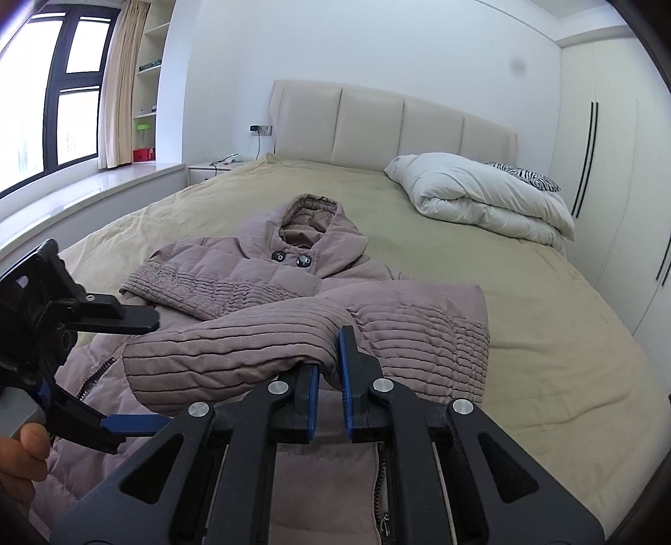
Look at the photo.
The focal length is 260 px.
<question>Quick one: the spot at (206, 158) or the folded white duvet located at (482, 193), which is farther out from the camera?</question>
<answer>the spot at (206, 158)</answer>
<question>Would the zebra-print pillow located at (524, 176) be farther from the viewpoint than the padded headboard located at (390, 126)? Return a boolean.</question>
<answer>false</answer>
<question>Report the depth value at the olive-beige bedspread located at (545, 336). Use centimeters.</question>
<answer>~40.0 centimeters</answer>
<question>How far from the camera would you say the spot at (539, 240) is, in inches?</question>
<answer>~36.6 inches</answer>
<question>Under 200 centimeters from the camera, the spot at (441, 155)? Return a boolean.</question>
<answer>true</answer>
